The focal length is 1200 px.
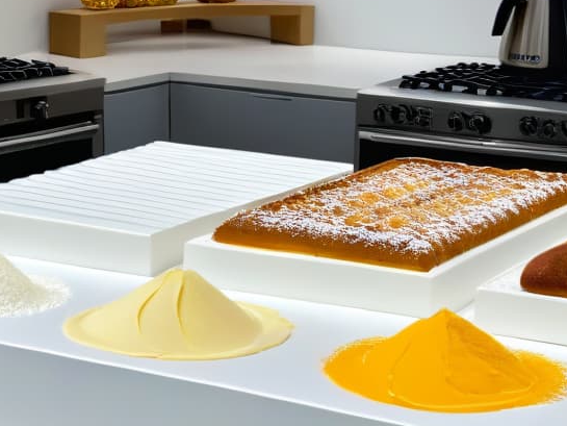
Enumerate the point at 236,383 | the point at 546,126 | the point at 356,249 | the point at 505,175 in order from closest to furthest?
1. the point at 236,383
2. the point at 356,249
3. the point at 505,175
4. the point at 546,126

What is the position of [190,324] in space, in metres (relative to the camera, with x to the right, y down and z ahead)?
(-0.11, 0.14, 1.49)

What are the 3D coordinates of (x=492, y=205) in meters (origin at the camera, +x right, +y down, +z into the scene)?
(0.32, -0.01, 1.83)

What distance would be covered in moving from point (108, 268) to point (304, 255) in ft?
1.01

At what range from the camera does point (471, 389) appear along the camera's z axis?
4.38 ft

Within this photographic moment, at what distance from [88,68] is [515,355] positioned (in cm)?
295

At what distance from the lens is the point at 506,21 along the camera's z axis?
3.69m

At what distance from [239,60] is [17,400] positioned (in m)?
2.91

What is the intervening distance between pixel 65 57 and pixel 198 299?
3.02 metres

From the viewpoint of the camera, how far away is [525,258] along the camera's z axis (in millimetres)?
1799

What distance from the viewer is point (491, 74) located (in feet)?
12.5

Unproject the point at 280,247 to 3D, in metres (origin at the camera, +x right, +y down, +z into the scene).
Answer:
(0.00, 0.05, 1.68)

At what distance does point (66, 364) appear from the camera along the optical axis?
4.73ft

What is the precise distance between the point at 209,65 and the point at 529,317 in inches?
111

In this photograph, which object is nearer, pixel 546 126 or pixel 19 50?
pixel 546 126

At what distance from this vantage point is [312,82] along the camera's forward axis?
380 centimetres

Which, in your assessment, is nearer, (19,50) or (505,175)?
(505,175)

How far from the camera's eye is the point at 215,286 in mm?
1662

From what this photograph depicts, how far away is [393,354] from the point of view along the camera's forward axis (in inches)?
55.3

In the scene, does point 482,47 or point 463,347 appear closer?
point 463,347

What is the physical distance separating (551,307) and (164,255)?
0.58 m

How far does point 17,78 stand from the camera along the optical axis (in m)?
3.65

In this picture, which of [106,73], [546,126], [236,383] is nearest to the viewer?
[236,383]
